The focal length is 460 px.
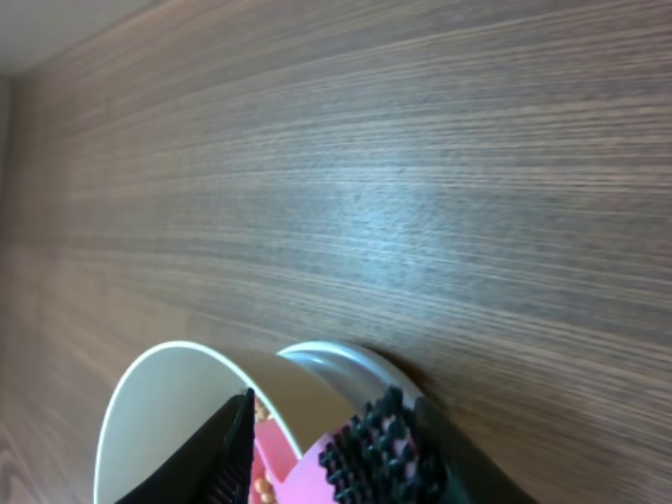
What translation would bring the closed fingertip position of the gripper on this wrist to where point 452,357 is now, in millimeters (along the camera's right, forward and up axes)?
(57, 123, -16)

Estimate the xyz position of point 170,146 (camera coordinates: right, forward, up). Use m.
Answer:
(-0.148, 0.402, 0.094)

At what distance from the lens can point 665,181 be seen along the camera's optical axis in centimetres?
16.8

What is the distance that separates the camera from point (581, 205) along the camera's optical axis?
0.186m

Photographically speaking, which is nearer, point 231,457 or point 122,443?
point 231,457

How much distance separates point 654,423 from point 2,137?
0.930 metres

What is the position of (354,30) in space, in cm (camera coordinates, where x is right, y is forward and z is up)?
(1.1, 27.0, 13.3)

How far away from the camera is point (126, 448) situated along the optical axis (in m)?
0.231

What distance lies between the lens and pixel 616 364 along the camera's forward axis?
6.87 inches

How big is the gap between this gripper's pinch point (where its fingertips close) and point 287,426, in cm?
5.4

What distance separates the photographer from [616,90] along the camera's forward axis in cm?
18.0

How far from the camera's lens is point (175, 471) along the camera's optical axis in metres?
0.062

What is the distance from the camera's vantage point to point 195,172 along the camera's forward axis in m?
0.372

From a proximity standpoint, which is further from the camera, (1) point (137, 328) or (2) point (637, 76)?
(1) point (137, 328)

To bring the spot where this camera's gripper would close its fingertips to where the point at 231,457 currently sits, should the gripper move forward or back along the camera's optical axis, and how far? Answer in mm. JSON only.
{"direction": "back", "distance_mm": 21}

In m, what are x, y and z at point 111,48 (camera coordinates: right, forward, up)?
(-0.249, 0.497, 0.226)

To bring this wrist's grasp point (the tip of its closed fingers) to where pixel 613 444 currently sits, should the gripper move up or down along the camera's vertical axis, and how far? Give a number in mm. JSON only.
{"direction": "down", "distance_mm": 39}

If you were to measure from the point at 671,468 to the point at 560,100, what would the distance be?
148 mm

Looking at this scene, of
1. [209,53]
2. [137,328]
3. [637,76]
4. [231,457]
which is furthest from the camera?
[137,328]

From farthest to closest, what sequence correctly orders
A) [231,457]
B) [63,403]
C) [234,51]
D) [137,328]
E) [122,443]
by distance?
[63,403]
[137,328]
[234,51]
[122,443]
[231,457]

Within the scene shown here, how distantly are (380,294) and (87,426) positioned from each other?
40.9 centimetres

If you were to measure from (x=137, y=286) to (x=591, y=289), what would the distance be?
37.9 centimetres

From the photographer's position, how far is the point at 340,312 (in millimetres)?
264

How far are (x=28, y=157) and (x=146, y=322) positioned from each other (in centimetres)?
43.4

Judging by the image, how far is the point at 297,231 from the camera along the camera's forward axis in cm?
29.1

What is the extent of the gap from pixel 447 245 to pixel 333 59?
0.140 m

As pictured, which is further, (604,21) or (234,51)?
(234,51)
